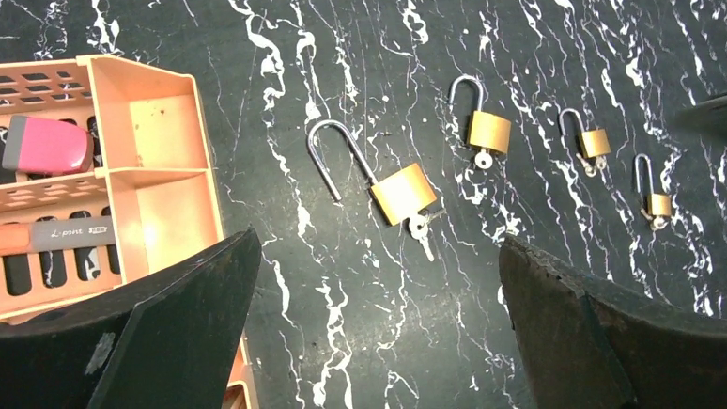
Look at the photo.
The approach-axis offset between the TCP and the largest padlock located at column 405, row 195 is 17.4 cm.
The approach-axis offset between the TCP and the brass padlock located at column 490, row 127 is 25.5 cm.
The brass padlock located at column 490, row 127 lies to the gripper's right.
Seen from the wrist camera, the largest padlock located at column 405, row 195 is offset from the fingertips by 2.5 cm right.
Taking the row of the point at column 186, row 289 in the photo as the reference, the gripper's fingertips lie above it.
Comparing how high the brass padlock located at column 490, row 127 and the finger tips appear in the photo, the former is higher.
